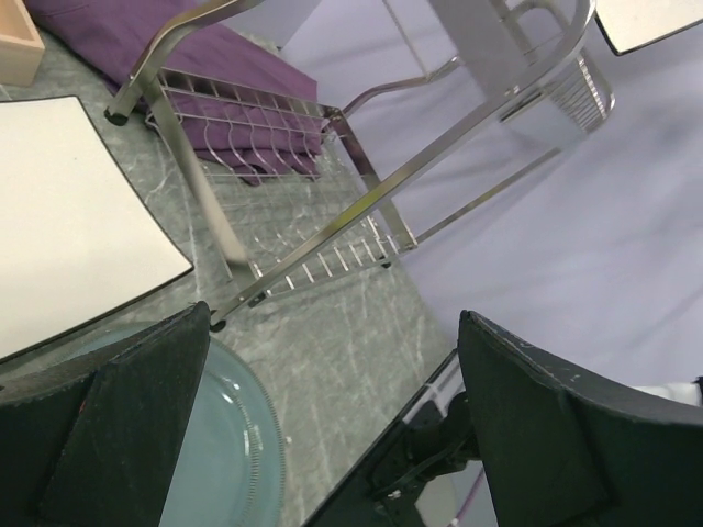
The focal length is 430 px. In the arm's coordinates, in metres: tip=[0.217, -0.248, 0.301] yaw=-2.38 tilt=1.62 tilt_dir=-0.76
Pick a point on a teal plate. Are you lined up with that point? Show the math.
Teal plate: at (227, 483)
Going straight down, the gripper lands at: (52, 486)
Gap right in the picture ≈ 0.125 m
Gap up in the picture ≈ 0.026 m
Picture right, in the arm's axes = (cos(yaw), sin(yaw)) = (cos(-2.38), sin(-2.38)) = (-0.724, -0.690)
Picture up, in the arm's axes = (-sin(yaw), cos(yaw)) = (0.690, -0.724)
Move = gap right × picture right + gap up × picture up = 0.125 × (-0.724, -0.690) + 0.026 × (0.690, -0.724) = (-0.073, -0.105) m
Goal = tip + move = (0.217, -0.248) + (-0.073, -0.105) = (0.144, -0.353) m
Distance to move = √((-0.073)² + (-0.105)²) = 0.128 m
Lined up (within 0.02 m)? 0.128 ≥ 0.02, so no
